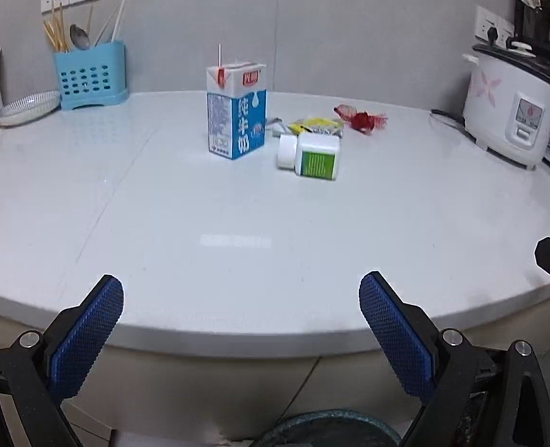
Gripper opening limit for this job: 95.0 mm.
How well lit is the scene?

The scene is brightly lit, with a soft reflection of light on the countertop.

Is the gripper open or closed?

It is open.

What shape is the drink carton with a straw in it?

The carton is an upright rectangular box.

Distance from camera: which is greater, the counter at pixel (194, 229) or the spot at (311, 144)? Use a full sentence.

Between the counter at pixel (194, 229) and the spot at (311, 144), the more distant from the lens is the spot at (311, 144).

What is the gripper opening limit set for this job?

The gripper opening limit is 95.0 mm.

